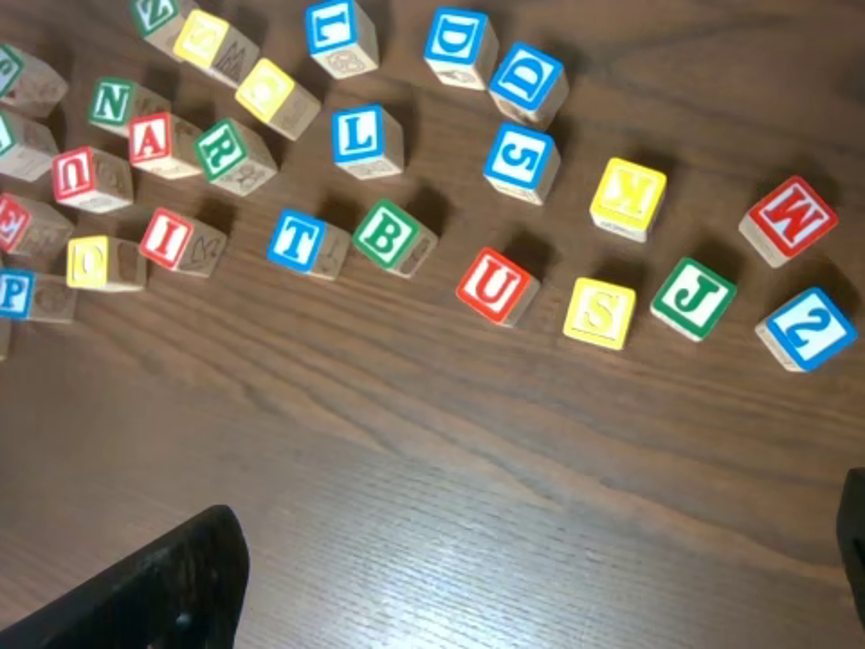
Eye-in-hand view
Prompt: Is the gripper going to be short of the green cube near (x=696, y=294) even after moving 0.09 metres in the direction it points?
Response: yes

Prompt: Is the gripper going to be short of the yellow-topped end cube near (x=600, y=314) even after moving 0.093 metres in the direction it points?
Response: yes

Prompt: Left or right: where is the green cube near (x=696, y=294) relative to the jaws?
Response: right

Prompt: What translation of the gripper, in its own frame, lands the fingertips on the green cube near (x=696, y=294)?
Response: 0.083 metres to the right / 0.033 metres down / 0.187 metres forward

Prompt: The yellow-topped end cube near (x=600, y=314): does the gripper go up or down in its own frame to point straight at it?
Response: down

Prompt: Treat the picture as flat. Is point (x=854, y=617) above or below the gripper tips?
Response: below

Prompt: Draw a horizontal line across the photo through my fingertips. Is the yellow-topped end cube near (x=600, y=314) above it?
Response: yes

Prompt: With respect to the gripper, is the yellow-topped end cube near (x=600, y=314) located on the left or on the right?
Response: right

